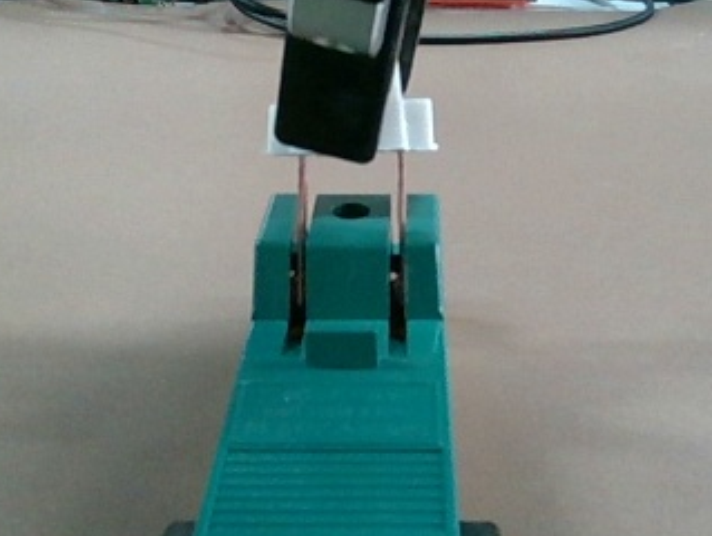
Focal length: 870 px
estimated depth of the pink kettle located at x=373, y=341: can't see any pink kettle
